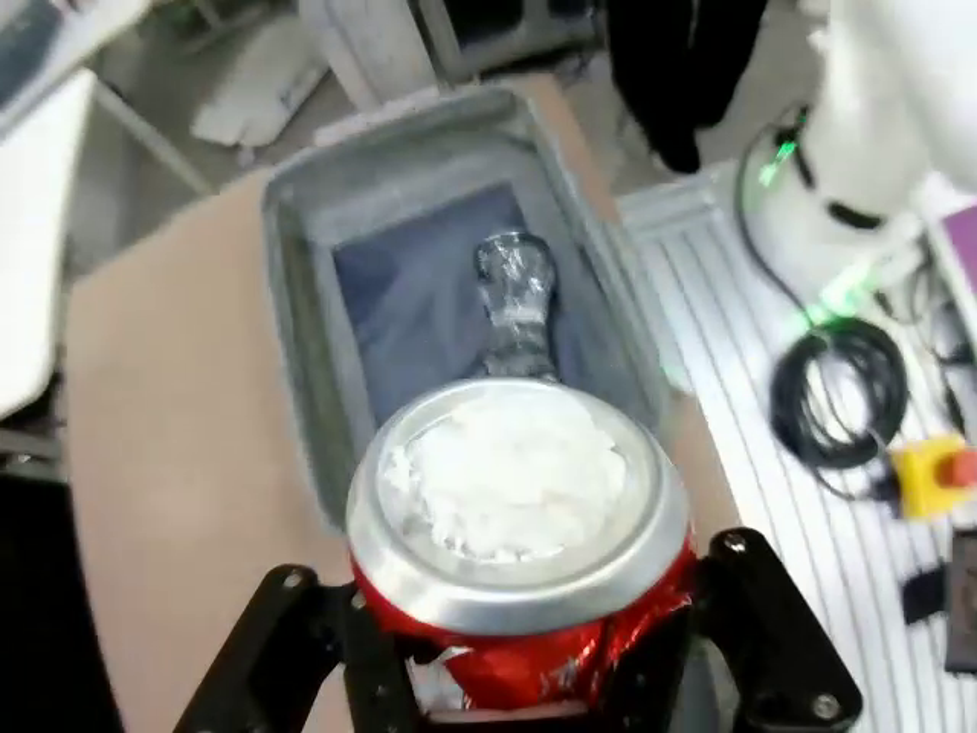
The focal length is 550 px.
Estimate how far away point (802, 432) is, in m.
0.476
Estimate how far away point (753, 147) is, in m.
0.565
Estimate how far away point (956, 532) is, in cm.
42.3
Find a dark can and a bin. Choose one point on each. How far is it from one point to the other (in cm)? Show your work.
Dark can: at (518, 300), depth ~ 37.4 cm
Bin: at (296, 329), depth ~ 38.5 cm
Offset in the image plane ~ 16.0 cm
Depth offset = 38.5 - 37.4 = 1.1 cm
Distance = sqrt(offset in the image plane**2 + depth offset**2) = sqrt(16.0**2 + 1.1**2) = 16.0 cm
